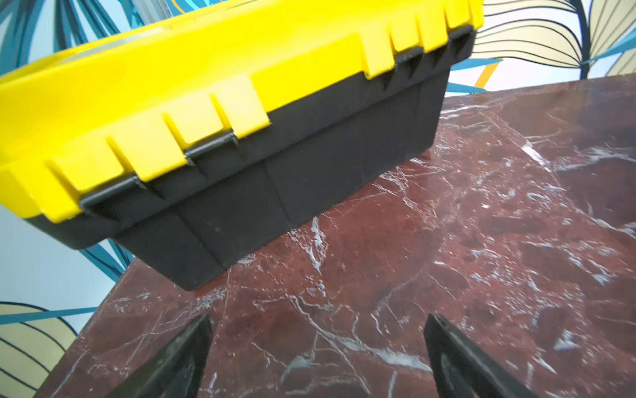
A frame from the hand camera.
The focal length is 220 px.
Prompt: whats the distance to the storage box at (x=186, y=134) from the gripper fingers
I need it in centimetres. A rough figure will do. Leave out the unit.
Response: 12

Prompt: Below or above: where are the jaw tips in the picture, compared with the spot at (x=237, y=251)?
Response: below

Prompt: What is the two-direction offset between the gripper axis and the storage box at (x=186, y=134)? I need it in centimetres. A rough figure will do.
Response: 7 to the left, 6 up

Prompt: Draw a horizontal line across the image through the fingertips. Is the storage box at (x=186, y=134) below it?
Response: no

